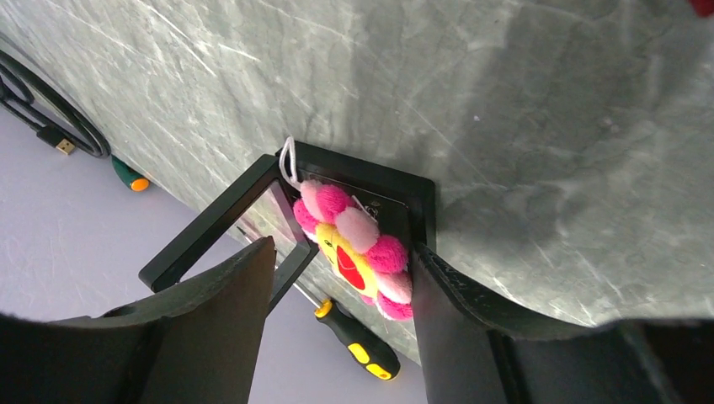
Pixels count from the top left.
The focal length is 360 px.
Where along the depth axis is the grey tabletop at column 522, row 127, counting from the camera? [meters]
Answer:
0.095
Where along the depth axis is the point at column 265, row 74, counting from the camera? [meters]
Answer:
0.136
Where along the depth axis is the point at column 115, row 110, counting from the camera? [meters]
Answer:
0.255
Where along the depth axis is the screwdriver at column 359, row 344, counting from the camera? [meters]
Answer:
0.309
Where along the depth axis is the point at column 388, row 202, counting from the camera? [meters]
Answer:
0.135
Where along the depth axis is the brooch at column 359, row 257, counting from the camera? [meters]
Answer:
0.136
